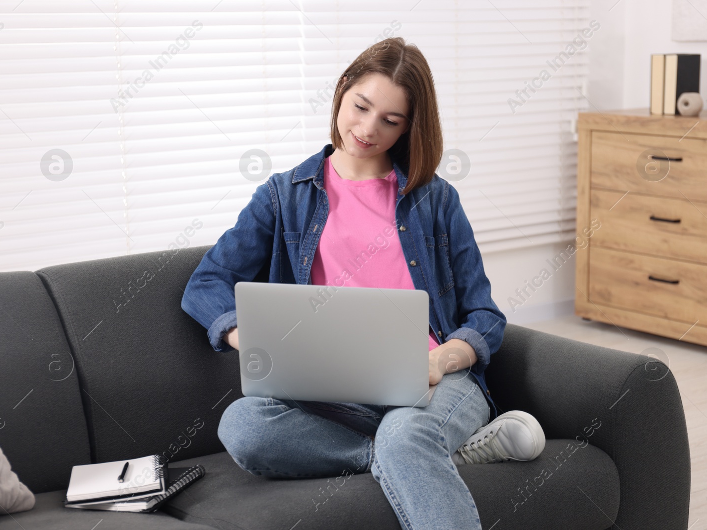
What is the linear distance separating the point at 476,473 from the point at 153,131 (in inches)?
75.0

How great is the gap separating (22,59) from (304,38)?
1.05 meters

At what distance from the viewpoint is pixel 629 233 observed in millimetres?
3398

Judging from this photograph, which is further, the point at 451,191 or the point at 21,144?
the point at 21,144

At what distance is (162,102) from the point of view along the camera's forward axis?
2836 millimetres

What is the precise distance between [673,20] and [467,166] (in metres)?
1.19

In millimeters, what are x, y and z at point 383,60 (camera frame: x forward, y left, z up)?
(1702, -65, 448)

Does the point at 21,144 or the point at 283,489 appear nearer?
the point at 283,489

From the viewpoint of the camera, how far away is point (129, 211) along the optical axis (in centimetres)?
284

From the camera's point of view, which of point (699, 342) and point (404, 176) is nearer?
point (404, 176)

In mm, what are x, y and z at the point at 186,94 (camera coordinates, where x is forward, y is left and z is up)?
(2872, 618, 631)

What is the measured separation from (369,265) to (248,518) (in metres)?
0.62

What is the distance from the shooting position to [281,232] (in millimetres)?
1759

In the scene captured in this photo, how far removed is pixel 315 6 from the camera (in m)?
3.06

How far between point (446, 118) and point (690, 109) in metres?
1.01

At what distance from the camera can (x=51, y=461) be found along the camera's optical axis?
1.51m

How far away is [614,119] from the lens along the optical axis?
335 centimetres

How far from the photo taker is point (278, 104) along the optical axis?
3.06 meters

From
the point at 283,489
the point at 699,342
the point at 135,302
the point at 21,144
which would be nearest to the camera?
the point at 283,489

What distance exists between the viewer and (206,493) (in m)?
1.45

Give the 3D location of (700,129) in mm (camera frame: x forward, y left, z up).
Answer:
(3056, -1370, 535)

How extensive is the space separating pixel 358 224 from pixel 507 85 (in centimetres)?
207

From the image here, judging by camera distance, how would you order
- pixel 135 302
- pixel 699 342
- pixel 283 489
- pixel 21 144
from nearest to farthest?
pixel 283 489 → pixel 135 302 → pixel 21 144 → pixel 699 342
